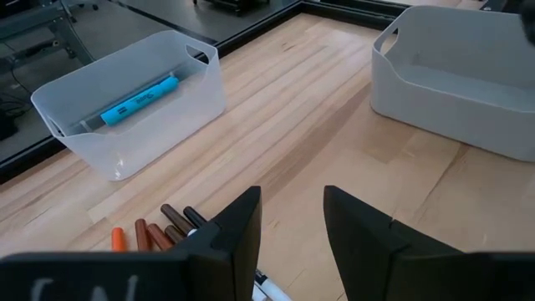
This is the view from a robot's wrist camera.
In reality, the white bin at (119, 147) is 18.3 centimetres wide.
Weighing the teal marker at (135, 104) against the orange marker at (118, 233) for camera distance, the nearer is the orange marker.
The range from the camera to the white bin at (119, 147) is 29.0 centimetres.
